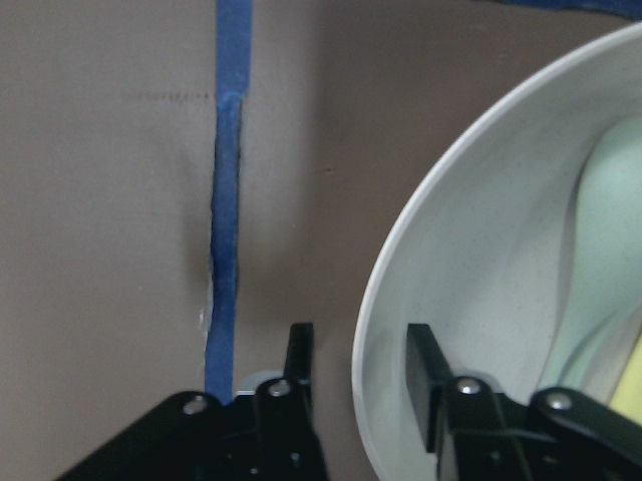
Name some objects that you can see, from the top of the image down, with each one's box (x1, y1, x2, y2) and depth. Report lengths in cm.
1. blue tape: [205, 0, 252, 403], 13.4 cm
2. white bowl: [352, 25, 642, 481], 16.0 cm
3. light green spoon: [540, 116, 642, 389], 16.0 cm

